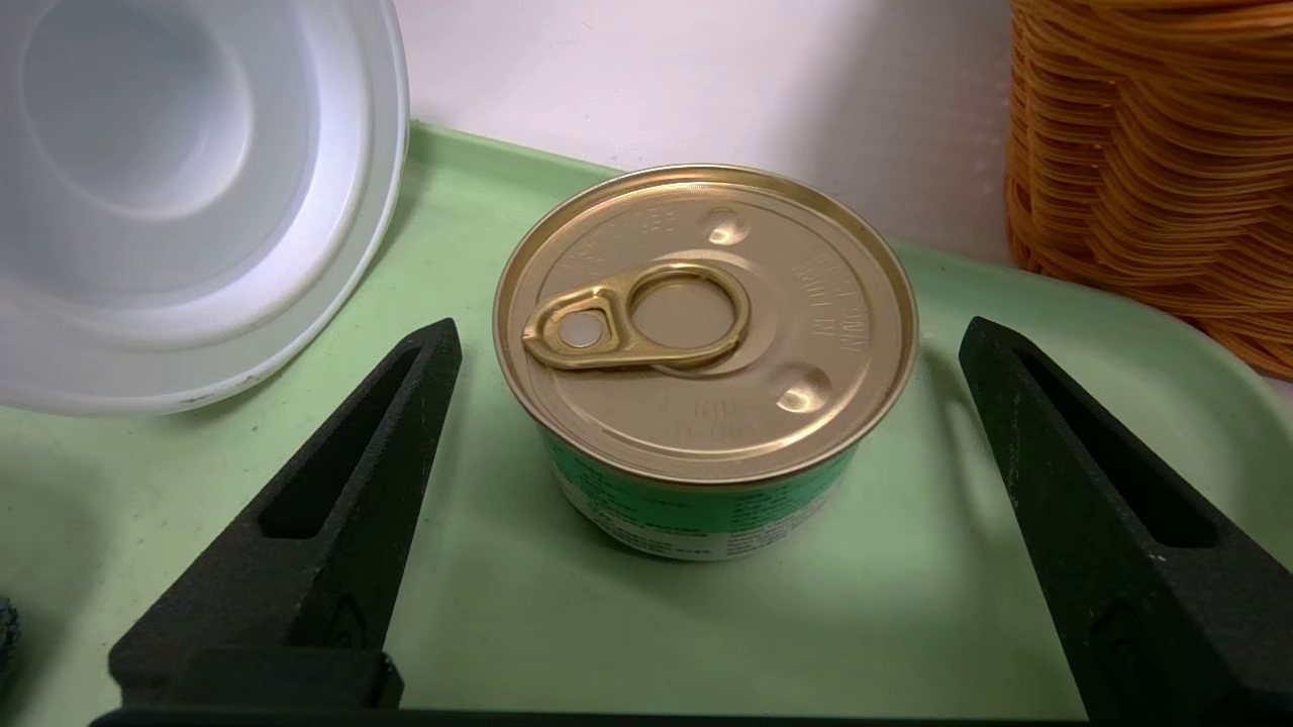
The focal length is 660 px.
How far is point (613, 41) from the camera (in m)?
0.246
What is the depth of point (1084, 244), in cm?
13.5
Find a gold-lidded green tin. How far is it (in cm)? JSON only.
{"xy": [705, 353], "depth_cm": 9.8}
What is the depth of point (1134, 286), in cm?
13.4
